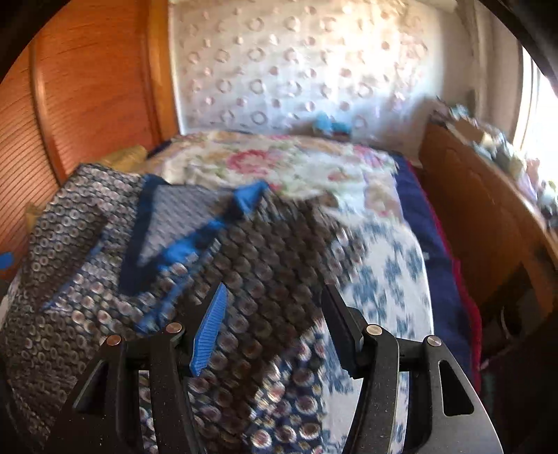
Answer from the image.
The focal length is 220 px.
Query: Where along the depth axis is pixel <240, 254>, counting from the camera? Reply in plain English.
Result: The distance between the camera and pixel <240, 254> comes out to 0.229 metres.
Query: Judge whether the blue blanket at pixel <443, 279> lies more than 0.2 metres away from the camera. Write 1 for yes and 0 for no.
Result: 1
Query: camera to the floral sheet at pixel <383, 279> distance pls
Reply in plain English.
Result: Seen from the camera, the floral sheet at pixel <383, 279> lies at a depth of 0.208 metres.
